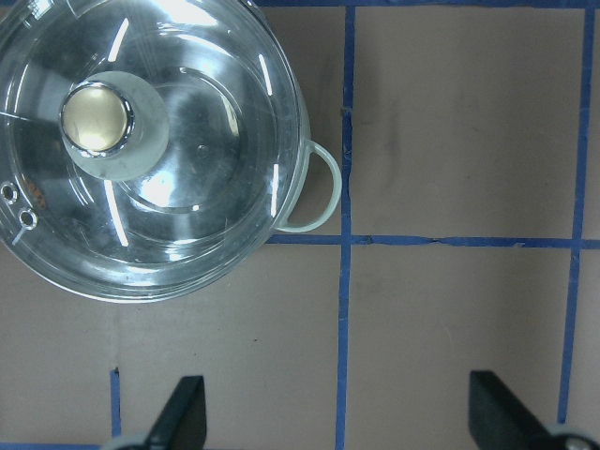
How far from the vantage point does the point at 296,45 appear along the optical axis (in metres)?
0.44

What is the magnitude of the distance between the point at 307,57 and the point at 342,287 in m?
0.24

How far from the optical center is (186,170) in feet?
1.29

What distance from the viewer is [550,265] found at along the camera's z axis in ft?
1.48

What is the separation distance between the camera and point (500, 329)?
0.46 metres

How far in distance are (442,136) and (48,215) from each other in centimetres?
36.6

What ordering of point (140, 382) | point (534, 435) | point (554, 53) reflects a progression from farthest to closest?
point (140, 382)
point (554, 53)
point (534, 435)

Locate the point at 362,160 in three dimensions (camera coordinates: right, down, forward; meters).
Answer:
(0.062, -0.066, 0.447)

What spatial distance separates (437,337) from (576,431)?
0.18 m

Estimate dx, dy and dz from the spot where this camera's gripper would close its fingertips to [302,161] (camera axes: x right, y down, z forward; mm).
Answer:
(-11, -105, 166)

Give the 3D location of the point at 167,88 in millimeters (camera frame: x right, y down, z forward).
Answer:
(-120, -122, 390)

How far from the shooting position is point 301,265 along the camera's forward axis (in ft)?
1.50

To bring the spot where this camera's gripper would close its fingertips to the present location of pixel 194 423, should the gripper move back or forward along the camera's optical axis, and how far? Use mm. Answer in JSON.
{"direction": "back", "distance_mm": 30}

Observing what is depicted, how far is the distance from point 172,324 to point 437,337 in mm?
282

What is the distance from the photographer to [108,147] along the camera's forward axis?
255 millimetres

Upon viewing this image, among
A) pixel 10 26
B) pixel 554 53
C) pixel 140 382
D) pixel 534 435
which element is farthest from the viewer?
pixel 140 382

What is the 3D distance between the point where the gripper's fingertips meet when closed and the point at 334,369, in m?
0.32

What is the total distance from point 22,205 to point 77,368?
22.7cm

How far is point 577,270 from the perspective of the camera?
452 millimetres

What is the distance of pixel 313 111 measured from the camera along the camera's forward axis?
17.45 inches

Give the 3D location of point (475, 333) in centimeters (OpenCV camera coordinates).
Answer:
(18.3, 11.4, 46.0)

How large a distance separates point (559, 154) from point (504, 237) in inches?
3.93

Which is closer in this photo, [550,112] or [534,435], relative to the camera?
[534,435]

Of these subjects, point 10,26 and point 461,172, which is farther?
point 461,172

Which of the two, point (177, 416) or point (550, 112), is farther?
point (550, 112)

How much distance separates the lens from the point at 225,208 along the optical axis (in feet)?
1.29

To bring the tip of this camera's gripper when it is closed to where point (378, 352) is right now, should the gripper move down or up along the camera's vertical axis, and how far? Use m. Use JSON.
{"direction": "down", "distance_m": 0.078}
